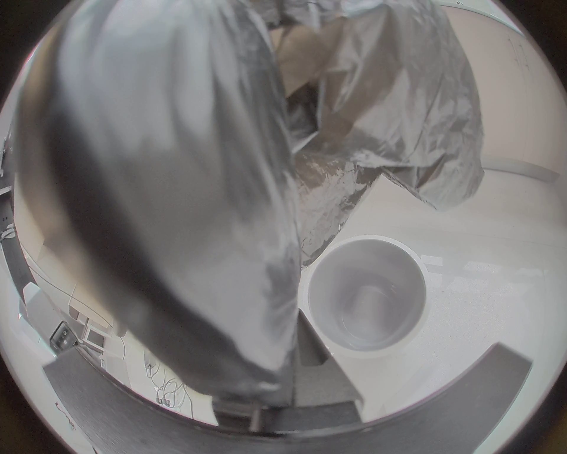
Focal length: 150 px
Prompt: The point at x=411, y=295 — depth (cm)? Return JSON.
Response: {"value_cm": 24.0}

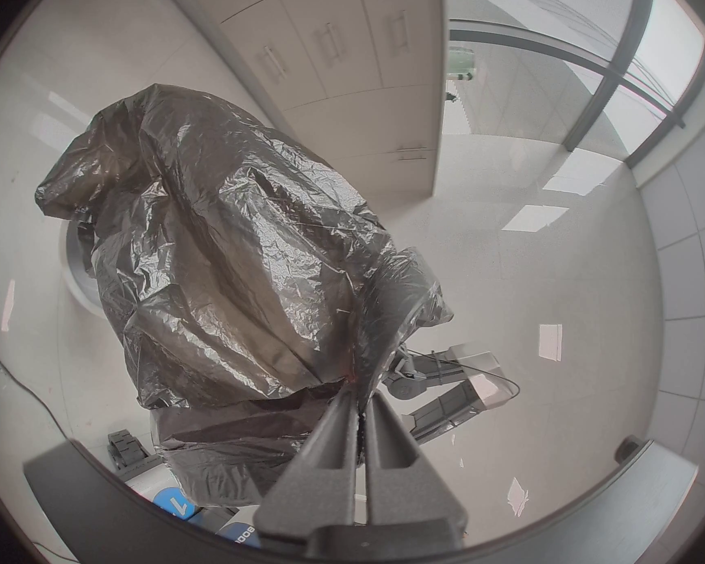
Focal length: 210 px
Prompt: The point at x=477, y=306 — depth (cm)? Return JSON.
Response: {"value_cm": 112.2}

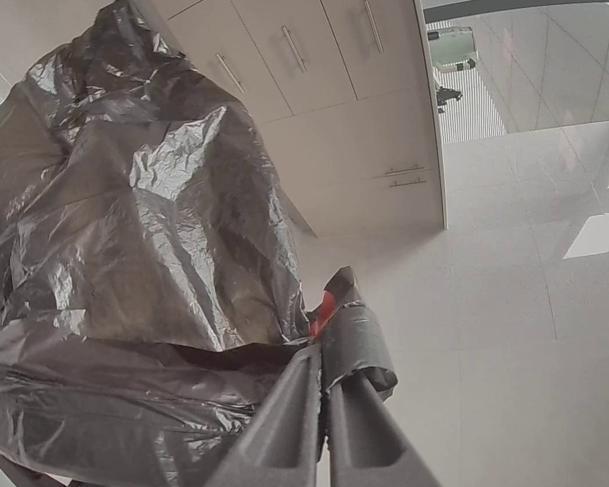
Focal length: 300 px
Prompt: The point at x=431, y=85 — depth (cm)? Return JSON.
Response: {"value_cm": 74.3}

